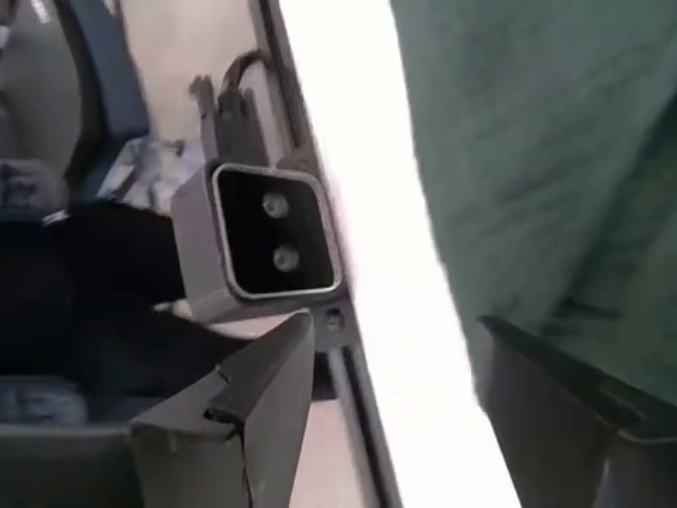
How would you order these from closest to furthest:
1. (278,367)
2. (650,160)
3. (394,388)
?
(278,367)
(650,160)
(394,388)

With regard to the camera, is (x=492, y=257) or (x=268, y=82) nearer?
(x=492, y=257)

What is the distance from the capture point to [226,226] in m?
0.14

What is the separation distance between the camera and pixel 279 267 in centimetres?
14.6

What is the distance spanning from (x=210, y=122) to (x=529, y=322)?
0.402ft

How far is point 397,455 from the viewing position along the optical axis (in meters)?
0.15

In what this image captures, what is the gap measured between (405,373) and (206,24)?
1.82 meters

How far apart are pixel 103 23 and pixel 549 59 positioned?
1.25 meters

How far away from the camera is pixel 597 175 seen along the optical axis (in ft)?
0.36

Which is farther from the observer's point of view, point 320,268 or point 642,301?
point 320,268

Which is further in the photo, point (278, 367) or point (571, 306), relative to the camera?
point (571, 306)

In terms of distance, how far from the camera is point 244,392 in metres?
0.07

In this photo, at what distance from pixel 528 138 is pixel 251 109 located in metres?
0.10

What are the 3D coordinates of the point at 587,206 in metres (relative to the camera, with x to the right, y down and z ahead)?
(0.062, -0.012, 0.111)

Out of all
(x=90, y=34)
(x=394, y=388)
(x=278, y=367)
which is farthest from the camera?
(x=90, y=34)

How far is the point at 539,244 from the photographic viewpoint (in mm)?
120

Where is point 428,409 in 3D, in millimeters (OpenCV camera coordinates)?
(29, 50, 146)

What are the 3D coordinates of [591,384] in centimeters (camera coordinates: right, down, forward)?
(3.9, 2.0, 6.9)

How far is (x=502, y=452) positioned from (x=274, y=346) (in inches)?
1.95

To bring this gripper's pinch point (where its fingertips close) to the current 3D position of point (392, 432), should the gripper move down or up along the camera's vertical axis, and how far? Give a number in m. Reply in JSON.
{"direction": "down", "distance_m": 0.041}

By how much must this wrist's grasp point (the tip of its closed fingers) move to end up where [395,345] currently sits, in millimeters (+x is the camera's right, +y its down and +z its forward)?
(7, 12, 45)

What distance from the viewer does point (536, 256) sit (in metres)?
0.12

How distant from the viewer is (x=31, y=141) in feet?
3.68

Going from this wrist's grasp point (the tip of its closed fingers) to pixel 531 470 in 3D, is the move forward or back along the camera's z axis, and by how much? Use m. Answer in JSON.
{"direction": "back", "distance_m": 0.031}

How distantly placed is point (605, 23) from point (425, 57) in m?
0.05

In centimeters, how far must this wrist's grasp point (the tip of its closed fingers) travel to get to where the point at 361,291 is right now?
5.5

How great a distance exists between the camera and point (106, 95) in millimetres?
990
